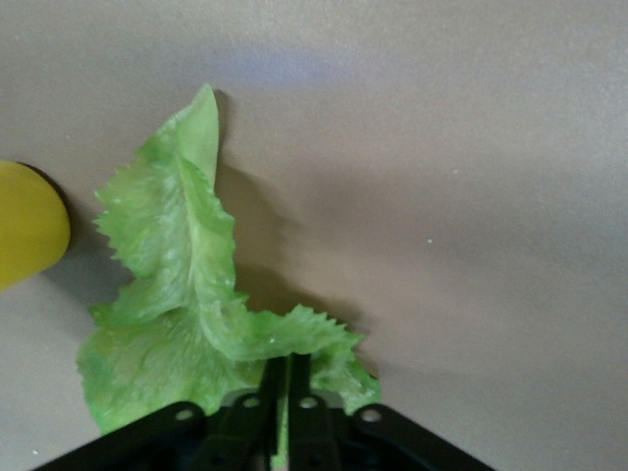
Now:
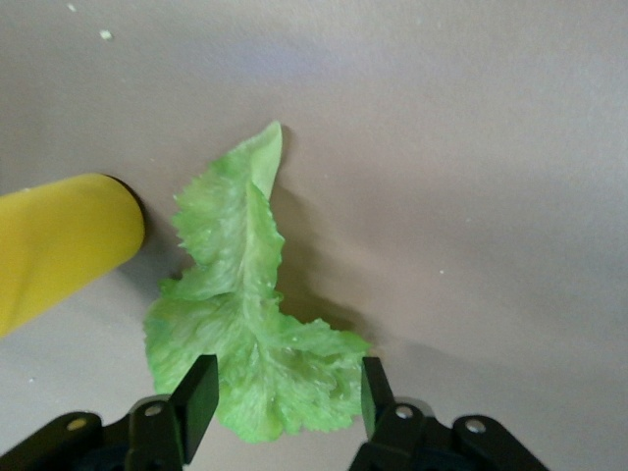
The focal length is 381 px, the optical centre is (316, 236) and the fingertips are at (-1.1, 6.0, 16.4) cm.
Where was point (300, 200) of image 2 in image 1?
[253, 179]
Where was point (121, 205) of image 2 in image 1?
[34, 196]
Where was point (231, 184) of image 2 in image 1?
[166, 173]
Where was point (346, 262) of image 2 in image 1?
[320, 248]
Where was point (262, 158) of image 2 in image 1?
[195, 131]
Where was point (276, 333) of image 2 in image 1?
[249, 339]
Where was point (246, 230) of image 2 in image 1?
[189, 222]
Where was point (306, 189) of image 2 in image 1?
[259, 167]
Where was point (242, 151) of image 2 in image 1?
[173, 128]
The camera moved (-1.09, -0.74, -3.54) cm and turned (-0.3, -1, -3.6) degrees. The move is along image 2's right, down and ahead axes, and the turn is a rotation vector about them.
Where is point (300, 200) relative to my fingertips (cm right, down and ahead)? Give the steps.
Same point in image 1: (253, 179)
Lens distortion: small
With the camera's turn undone = (253, 179) rotated by (0.3, 1, 3.6) degrees = (264, 173)
Disparity in x = 264 - 300 = -36 px
Pixels from centre = 264 - 316 = -52 px
Depth = (focal length * move right - pixels from centre * move ahead) / disparity = (381 * (-1.09) - (-52) * (-3.54)) / (-36) = (-415.29 - 184.08) / (-36) = -599.37 / (-36) = 16.6 cm
Right of the camera = (x - centre x) * depth / focal length = (300 - 316) * 16.6 / 381 = -0.7 cm
Down from the camera = (y - centre y) * depth / focal length = (200 - 236) * 16.6 / 381 = -1.6 cm
From the fingertips = (right, down, depth) - fingertips = (-0.7, -1.6, 16.6) - (-1.1, 6.0, 16.4) = (0.4, -7.6, 0.2) cm
Between the fingers? no
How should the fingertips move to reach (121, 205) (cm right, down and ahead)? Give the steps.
Same point in image 1: (34, 196)
Lens distortion: small
With the camera's turn undone = (34, 196) rotated by (0.3, 1, 3.6) degrees = (47, 177)
Disparity in x = 47 - 121 = -74 px
Pixels from centre = 47 - 316 = -269 px
Depth = (focal length * move right - pixels from centre * move ahead) / disparity = (381 * (-1.09) - (-269) * (-3.54)) / (-74) = (-415.29 - 952.26) / (-74) = -1367.55 / (-74) = 18.5 cm
Right of the camera = (x - centre x) * depth / focal length = (121 - 316) * 18.5 / 381 = -9.5 cm
Down from the camera = (y - centre y) * depth / focal length = (205 - 236) * 18.5 / 381 = -1.5 cm
From the fingertips = (right, down, depth) - fingertips = (-9.5, -1.5, 18.5) - (-1.1, 6.0, 16.4) = (-8.4, -7.5, 2.1) cm
Between the fingers? no
